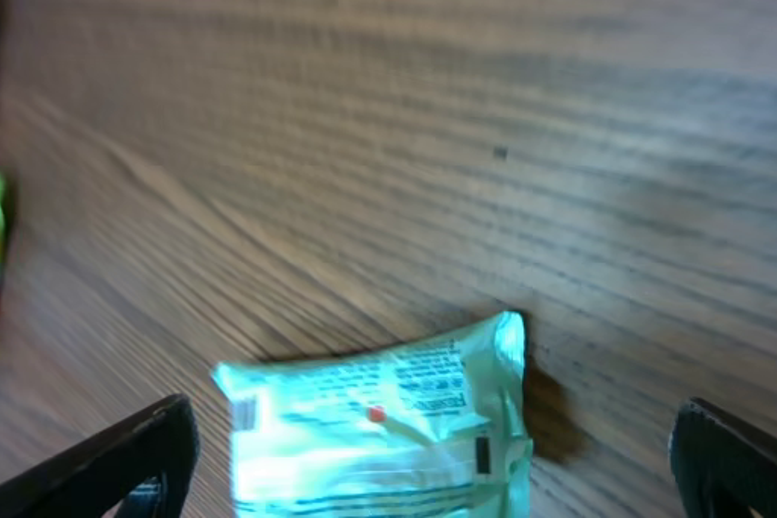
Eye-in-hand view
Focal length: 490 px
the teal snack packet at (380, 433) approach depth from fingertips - 45mm
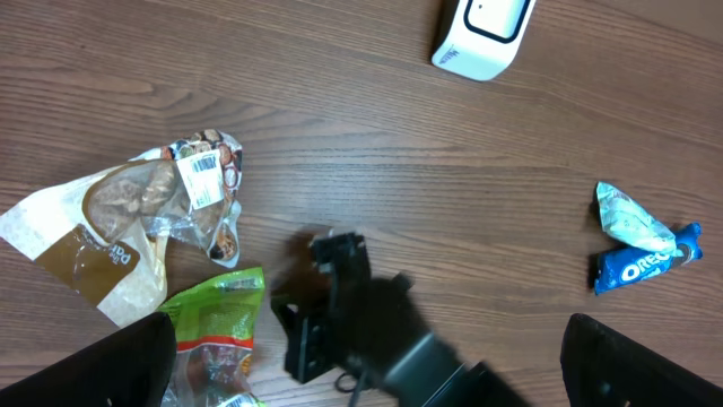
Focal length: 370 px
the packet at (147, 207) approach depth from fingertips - 231mm
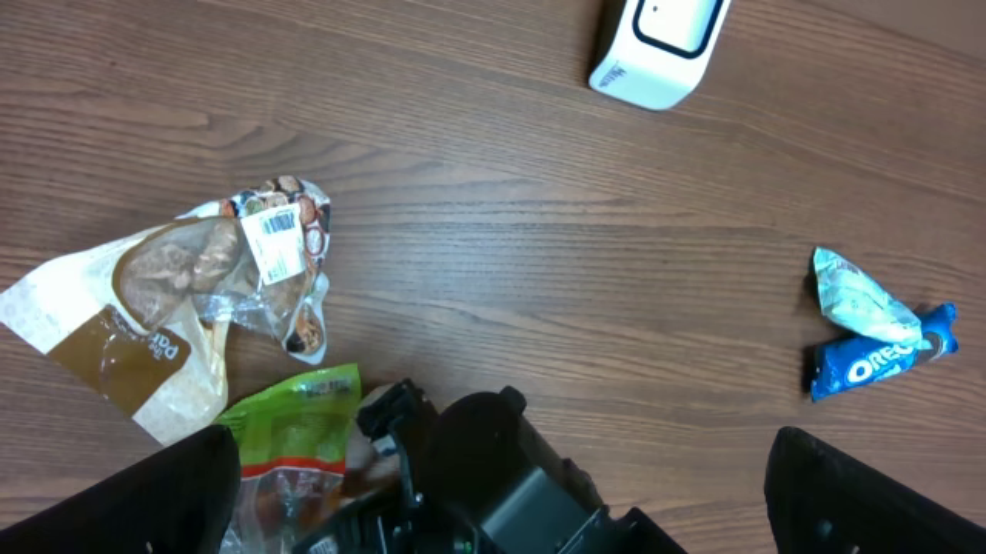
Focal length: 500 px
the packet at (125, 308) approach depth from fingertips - 214mm
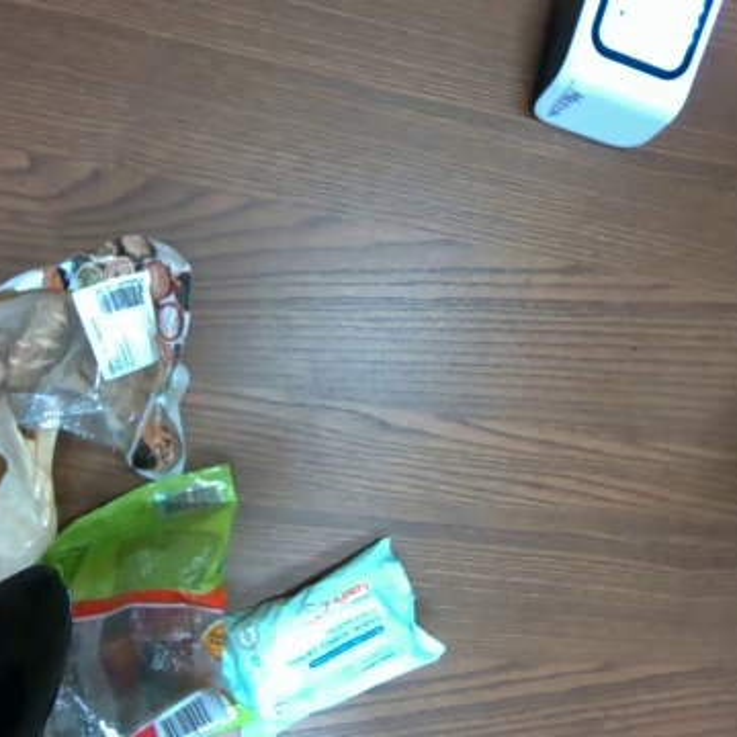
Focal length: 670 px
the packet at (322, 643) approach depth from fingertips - 216mm
